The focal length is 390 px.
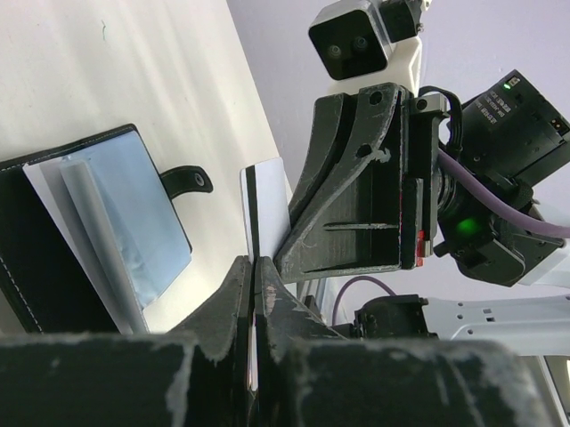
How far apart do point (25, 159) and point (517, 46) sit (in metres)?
0.684

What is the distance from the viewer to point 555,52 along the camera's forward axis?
0.599 m

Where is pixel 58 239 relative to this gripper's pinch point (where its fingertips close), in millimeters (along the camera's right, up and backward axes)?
(-84, 8, -7)

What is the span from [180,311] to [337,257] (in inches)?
5.05

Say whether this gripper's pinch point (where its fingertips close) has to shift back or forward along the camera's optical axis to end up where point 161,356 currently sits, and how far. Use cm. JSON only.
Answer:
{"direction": "back", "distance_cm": 11.7}

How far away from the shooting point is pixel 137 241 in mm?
222

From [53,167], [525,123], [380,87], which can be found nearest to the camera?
[53,167]

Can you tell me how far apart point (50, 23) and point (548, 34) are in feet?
2.186

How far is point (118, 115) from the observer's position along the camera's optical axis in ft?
0.831

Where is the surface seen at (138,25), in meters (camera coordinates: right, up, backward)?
(-0.121, 0.156, -0.309)

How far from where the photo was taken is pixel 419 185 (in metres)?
0.211

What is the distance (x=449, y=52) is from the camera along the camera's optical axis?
622 millimetres

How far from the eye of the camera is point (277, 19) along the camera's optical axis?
0.645 meters

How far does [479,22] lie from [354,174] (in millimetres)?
560

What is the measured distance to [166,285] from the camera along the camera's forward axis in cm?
24.3

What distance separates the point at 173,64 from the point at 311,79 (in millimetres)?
362

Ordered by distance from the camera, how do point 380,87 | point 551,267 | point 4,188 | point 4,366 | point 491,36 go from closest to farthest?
point 4,366
point 4,188
point 380,87
point 551,267
point 491,36

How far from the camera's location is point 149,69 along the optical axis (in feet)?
1.008

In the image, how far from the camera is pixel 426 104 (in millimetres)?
212

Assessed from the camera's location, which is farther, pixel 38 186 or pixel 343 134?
pixel 343 134

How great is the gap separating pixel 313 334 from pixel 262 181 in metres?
0.085

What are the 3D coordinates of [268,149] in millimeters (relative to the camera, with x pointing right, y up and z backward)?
(-26, 99, -592)

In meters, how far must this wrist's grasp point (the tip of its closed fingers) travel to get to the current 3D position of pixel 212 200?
0.221

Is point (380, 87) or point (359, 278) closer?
point (380, 87)

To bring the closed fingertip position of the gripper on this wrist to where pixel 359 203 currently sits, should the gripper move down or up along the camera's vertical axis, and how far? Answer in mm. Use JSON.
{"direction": "up", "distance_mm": 24}

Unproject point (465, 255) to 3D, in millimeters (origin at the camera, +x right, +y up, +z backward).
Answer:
(137, -32, -301)

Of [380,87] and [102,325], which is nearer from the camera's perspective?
[102,325]
